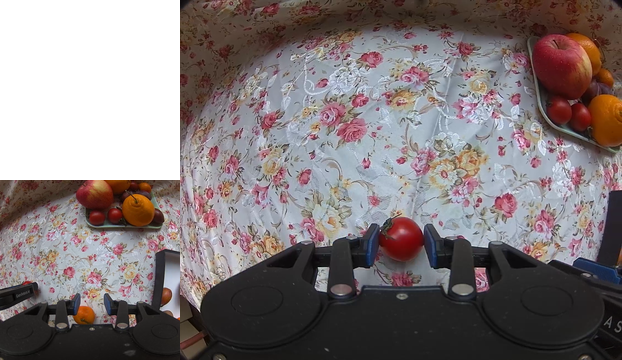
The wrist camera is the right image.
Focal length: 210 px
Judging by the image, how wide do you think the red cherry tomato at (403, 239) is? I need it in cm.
It measures about 3.3 cm.
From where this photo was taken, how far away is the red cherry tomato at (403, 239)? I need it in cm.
About 13.9 cm from the camera.
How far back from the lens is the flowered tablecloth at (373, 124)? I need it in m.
Its depth is about 0.186 m.
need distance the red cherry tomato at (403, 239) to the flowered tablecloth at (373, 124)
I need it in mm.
It's about 107 mm.
